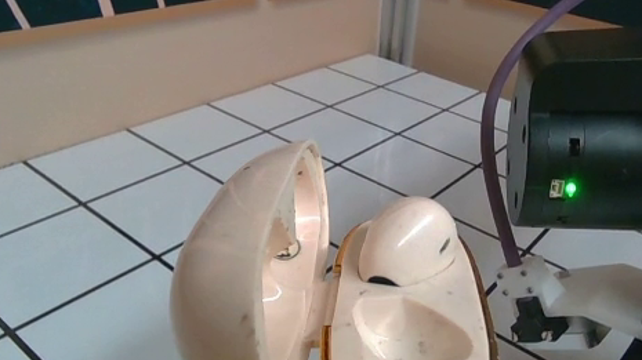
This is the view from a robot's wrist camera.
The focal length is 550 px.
Keeping the charging case at x=407, y=352 where it is, which way must the lid be moved to reach it, right or left?
=> right
In the picture, is the lid further left or further right than the seated earbud?
=> left
Is the seated earbud too big across to fit between gripper fingers set to 4 cm?
=> No
